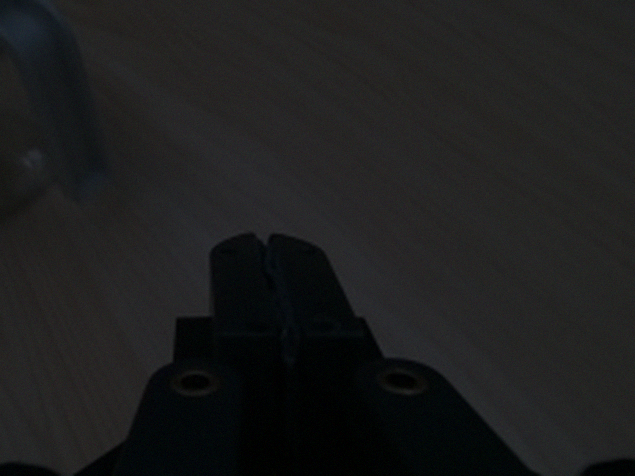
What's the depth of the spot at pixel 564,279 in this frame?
0.249m.
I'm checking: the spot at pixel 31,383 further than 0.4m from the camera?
No.
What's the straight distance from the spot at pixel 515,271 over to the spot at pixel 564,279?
0.018m.
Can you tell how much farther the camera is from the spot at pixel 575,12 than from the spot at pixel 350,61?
0.053m.
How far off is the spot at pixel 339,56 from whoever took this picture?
0.339m.
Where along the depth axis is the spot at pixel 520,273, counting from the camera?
0.249m.
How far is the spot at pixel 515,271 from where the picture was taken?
0.249m.
